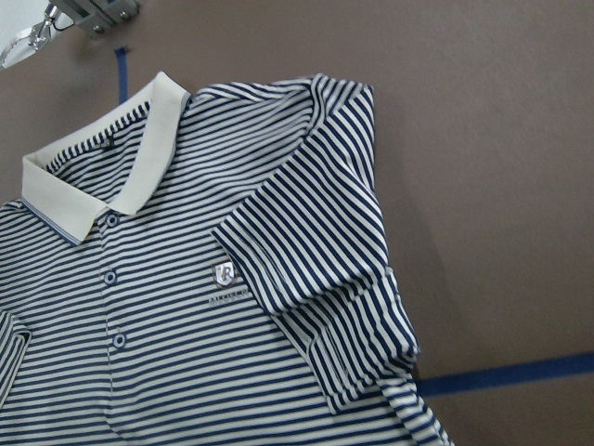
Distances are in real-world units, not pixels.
Operator: I want to know how far the spot at pixel (86, 296) is from the spot at pixel (111, 149).
Robot: approximately 13.1 cm
Operator: I want to know how far the spot at pixel (454, 176) is from the spot at pixel (4, 389).
Robot: approximately 39.6 cm
Operator: I want to know how far the spot at pixel (417, 303) is from the spot at pixel (541, 63).
Robot: approximately 16.8 cm
Operator: Distance to the spot at pixel (111, 149) exceeds distance to the spot at pixel (454, 176) by how much?
Robot: approximately 11.6 cm
Operator: camera-to-spot at pixel (286, 24) minus camera-to-spot at pixel (541, 63)?
Robot: approximately 8.6 cm
Operator: Give me the range from the camera to the spot at pixel (4, 389).
Robot: approximately 36.0 cm
Operator: Let me know the depth of the spot at pixel (86, 296).
Robot: approximately 35.2 cm
Operator: Along the viewing direction, how far away is the spot at pixel (417, 303)?
Robot: approximately 25.9 cm
